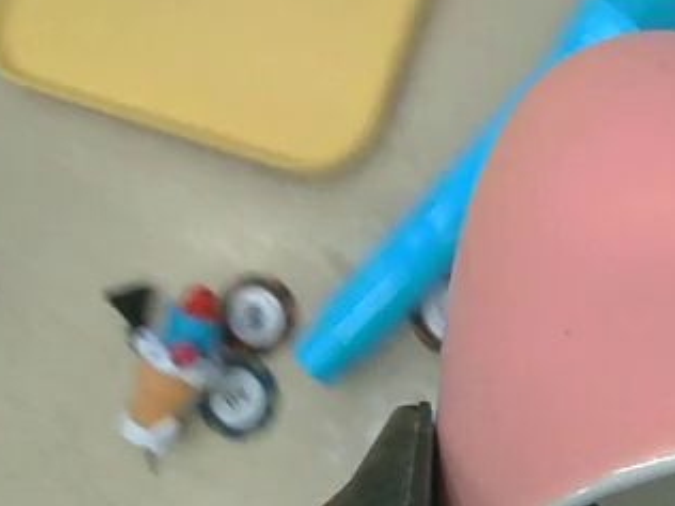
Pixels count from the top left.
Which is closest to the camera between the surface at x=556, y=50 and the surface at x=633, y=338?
surface at x=633, y=338
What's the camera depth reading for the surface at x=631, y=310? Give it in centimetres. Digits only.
9.5
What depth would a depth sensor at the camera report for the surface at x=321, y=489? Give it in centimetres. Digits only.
43.4
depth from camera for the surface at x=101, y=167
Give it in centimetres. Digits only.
49.4
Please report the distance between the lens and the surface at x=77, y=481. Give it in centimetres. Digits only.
47.2
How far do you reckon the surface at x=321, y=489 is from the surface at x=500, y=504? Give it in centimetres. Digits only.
35.0
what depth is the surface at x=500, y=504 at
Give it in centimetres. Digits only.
9.5
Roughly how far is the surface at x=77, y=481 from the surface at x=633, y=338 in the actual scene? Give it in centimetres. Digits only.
42.3
